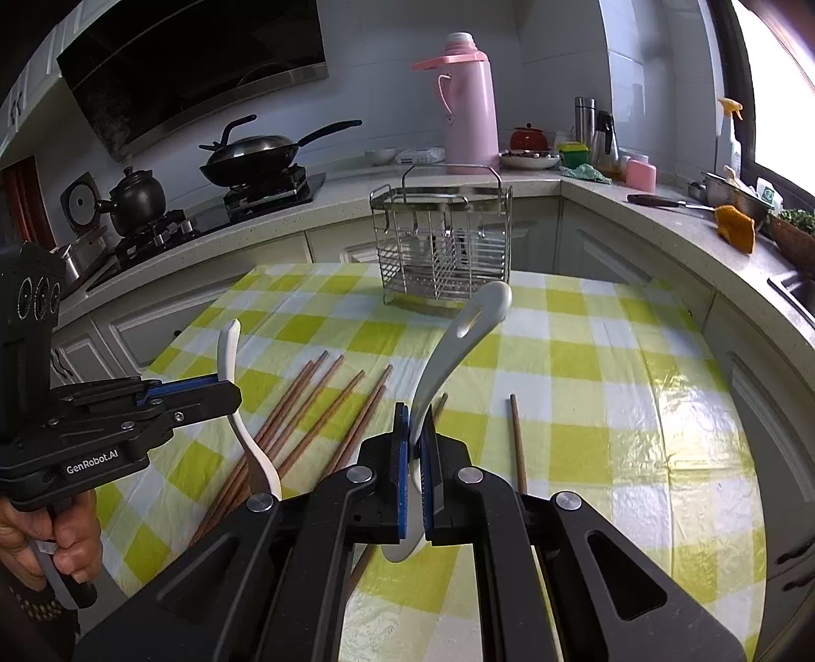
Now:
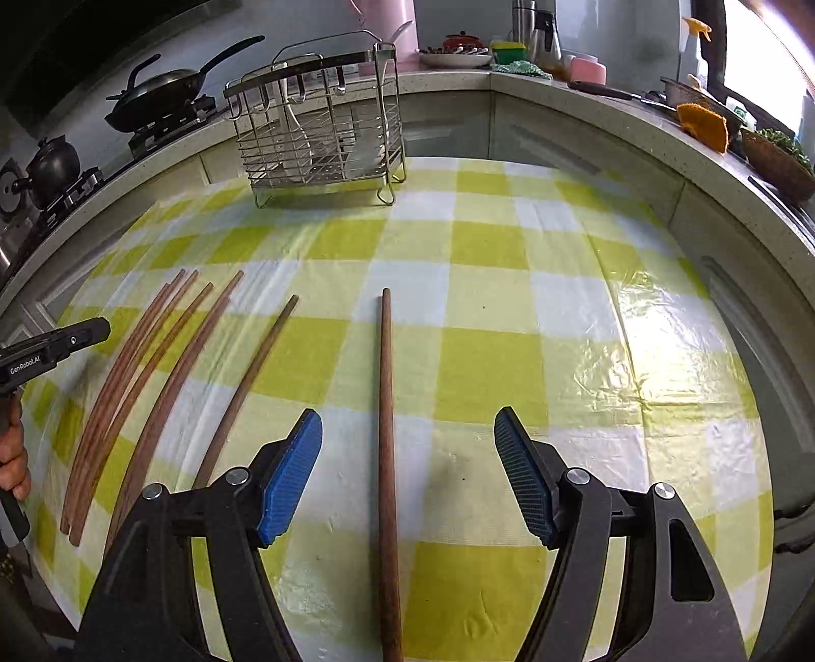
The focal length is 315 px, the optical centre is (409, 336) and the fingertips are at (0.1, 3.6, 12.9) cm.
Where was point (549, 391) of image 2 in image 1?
[613, 463]
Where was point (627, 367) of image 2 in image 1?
[661, 447]
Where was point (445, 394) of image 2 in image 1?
[554, 465]
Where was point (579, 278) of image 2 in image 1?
[634, 385]
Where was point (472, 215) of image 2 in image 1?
[562, 334]
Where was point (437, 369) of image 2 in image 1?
[549, 449]
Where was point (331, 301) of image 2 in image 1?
[473, 399]
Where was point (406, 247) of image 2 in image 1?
[519, 360]
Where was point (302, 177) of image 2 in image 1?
[435, 292]
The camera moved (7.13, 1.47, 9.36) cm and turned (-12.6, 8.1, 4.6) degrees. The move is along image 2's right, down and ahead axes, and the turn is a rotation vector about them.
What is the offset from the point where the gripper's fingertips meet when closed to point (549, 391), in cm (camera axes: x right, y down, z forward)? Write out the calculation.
In image 1: (613, 463)
Lens distortion: too large to triangulate
Depth by eye: about 15.1 cm
Right of the camera: about 7.3 cm
Down from the camera: about 2.9 cm
Offset = (right, down, depth) - fingertips = (7.3, 2.9, 15.1) - (0.1, 3.6, 12.9) = (7.2, -0.7, 2.2) cm
Would the fingertips close on that exact spot? no
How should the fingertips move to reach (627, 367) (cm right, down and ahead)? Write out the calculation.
In image 1: (661, 447)
Lens distortion: too large to triangulate
Depth by eye: about 15.4 cm
Right of the camera: about 12.9 cm
Down from the camera: about 1.8 cm
Offset = (right, down, depth) - fingertips = (12.9, 1.8, 15.4) - (0.1, 3.6, 12.9) = (12.8, -1.8, 2.5) cm
Would the fingertips close on that exact spot? no
